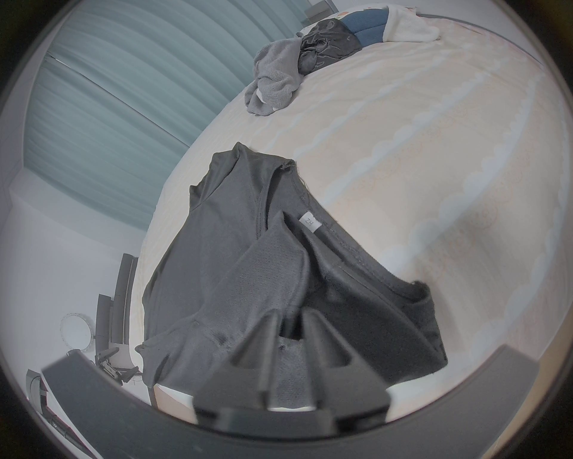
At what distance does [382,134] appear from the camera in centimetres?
12.0

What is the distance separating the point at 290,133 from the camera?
20.7cm

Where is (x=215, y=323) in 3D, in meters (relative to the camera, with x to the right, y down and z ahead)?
(-0.086, 0.115, 0.163)

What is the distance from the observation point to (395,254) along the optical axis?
87 mm

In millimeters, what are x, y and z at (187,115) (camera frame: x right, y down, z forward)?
(-912, -1050, 1071)

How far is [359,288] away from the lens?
0.325ft

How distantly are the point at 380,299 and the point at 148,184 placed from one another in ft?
7.579

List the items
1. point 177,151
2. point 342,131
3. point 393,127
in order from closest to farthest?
1. point 393,127
2. point 342,131
3. point 177,151

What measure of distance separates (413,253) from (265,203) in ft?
0.466

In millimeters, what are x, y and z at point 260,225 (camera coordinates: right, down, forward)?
(-27, -5, 162)

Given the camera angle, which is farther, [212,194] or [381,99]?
[212,194]

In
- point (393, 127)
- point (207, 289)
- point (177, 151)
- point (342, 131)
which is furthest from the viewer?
point (177, 151)

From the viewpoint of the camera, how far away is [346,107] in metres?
0.162

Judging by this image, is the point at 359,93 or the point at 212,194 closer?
the point at 359,93

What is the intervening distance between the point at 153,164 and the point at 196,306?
1.943m

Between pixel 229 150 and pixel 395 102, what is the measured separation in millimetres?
316

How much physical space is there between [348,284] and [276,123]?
0.280 m

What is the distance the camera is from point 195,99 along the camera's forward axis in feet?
3.247

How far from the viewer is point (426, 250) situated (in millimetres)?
76

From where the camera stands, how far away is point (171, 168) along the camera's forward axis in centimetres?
142.5

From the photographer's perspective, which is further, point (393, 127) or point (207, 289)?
point (207, 289)

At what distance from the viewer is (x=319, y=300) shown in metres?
0.117

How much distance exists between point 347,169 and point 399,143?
5.4 centimetres
